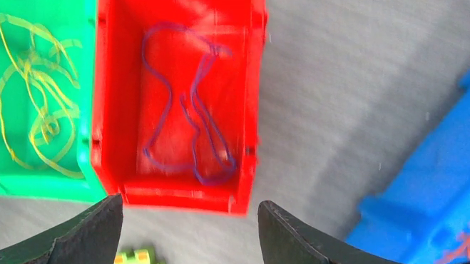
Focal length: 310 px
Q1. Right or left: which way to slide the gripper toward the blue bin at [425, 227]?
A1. Right.

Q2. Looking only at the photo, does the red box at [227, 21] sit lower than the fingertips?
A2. No.

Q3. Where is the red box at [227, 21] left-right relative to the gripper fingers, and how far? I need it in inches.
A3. That's 1.3 in to the right.

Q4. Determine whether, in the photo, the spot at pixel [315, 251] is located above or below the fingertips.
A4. The spot at pixel [315, 251] appears below the fingertips in the photo.

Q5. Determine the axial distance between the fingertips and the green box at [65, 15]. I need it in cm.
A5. 22.0 cm along the approach axis.

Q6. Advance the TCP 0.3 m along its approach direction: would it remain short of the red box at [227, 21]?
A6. No.

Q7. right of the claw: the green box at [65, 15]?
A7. No.

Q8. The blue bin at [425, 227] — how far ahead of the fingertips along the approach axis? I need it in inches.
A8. 0.2 in.

